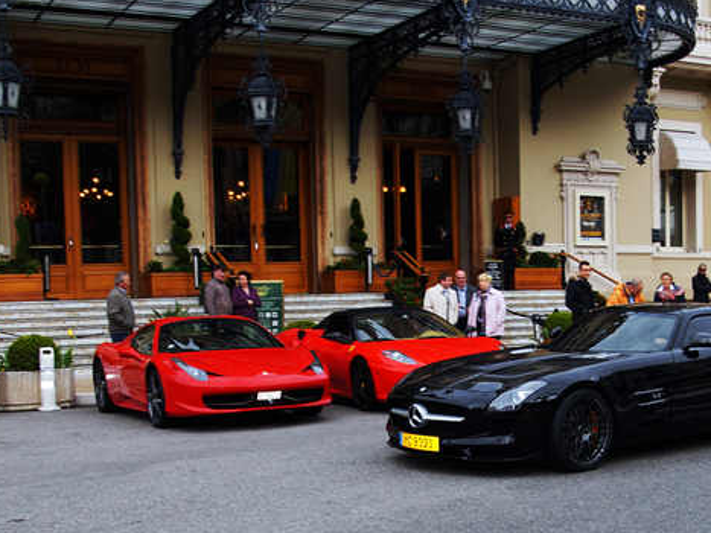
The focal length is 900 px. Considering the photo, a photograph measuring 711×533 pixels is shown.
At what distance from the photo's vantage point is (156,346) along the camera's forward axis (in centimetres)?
1101

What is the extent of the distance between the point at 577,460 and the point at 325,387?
3976 mm

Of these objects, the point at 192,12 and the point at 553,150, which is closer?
the point at 192,12

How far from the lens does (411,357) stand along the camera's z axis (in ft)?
36.9

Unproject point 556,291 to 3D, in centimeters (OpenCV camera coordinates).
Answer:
(469, 59, 2083)

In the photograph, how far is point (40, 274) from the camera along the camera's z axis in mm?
17350

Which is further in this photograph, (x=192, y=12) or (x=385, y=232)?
(x=385, y=232)

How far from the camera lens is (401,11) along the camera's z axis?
1845 centimetres

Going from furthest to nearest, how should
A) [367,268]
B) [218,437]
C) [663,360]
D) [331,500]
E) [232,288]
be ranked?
[367,268], [232,288], [218,437], [663,360], [331,500]

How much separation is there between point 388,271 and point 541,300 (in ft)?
11.6

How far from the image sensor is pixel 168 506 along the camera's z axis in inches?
258

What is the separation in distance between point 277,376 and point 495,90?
47.6ft

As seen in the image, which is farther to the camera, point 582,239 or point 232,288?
point 582,239

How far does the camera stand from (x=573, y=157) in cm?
2234

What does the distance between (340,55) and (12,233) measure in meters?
8.40

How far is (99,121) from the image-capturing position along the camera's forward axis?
64.8 ft

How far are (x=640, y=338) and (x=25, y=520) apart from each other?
5.39 metres

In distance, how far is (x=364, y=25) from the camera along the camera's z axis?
19.5 meters

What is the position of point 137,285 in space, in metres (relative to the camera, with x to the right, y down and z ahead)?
(-4.59, 0.40, 19.22)

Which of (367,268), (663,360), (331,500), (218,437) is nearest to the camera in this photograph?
(331,500)

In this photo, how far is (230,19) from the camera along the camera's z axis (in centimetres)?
1743

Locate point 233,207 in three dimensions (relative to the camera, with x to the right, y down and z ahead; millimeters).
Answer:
(-2779, -1342, 20687)

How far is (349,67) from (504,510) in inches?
647
